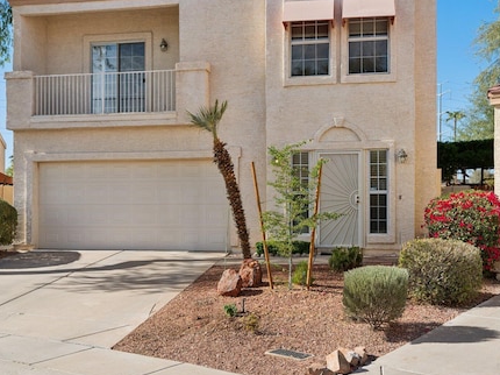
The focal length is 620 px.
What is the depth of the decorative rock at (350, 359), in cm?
670.3
